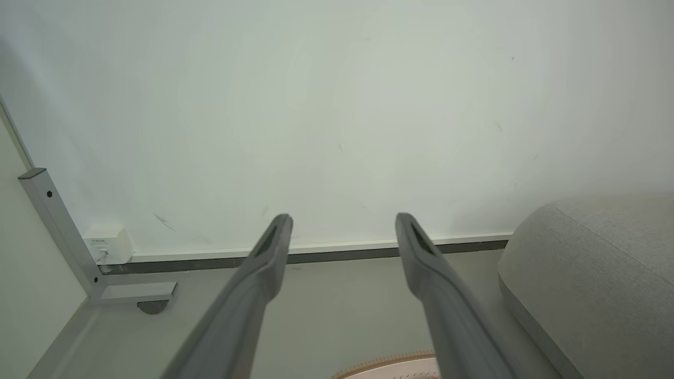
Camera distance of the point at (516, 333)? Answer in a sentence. The estimated depth of the point at (516, 333) from the camera is 62.5 centimeters.
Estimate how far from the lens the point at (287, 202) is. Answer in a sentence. Relative to the camera, the point at (287, 202) sits at a depth of 70.1 centimeters.
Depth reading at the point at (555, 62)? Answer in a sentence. The point at (555, 62) sits 60.8 centimeters from the camera.
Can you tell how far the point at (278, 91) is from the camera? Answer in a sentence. The camera sees the point at (278, 91) at a depth of 56.0 centimeters.
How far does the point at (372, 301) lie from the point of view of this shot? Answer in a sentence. The point at (372, 301) appears at a camera distance of 70.3 centimeters.
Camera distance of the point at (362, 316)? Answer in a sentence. The z-distance from the camera to the point at (362, 316) is 66.2 centimeters.
